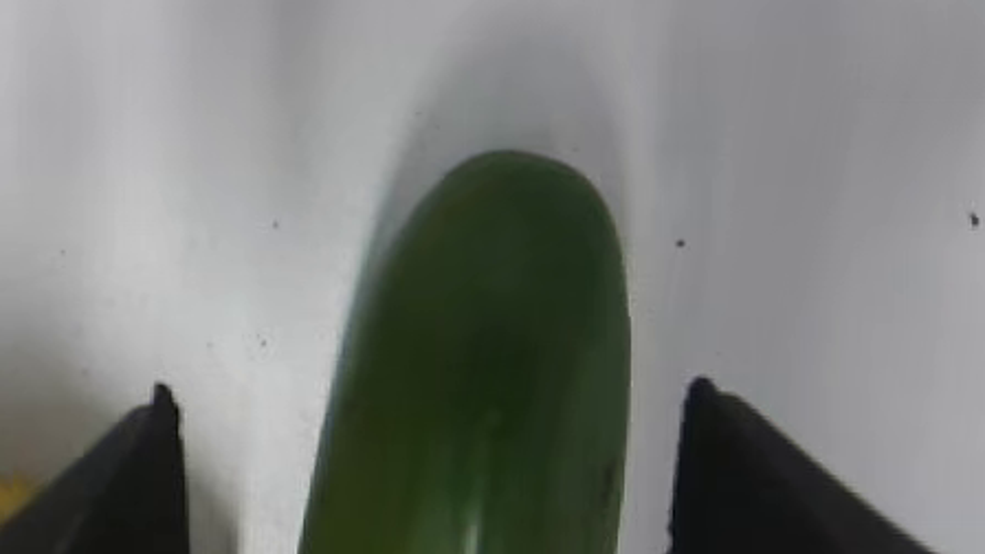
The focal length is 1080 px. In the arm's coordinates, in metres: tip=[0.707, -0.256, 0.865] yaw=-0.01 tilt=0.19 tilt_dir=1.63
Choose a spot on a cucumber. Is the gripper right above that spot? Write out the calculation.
Cucumber: at (467, 500)
Going straight down, the gripper lands at: (429, 408)
Gap right in the picture ~ 0.005 m
Gap up in the picture ~ -0.011 m
Picture right, in the arm's axes = (cos(yaw), sin(yaw)) = (cos(-0.01), sin(-0.01)) = (1.000, -0.010)
Picture up, in the arm's axes = (-sin(yaw), cos(yaw)) = (0.010, 1.000)
Move = gap right * picture right + gap up * picture up = 0.005 * (1.000, -0.010) + (-0.011) * (0.010, 1.000) = (0.005, -0.011) m
Goal = tip + move = (0.707, -0.256) + (0.005, -0.011) = (0.712, -0.267) m
Distance to move = sqrt(0.005**2 + (-0.011)**2) = 0.012 m
Lined up (within 0.02 m)? 0.012 < 0.02, so yes
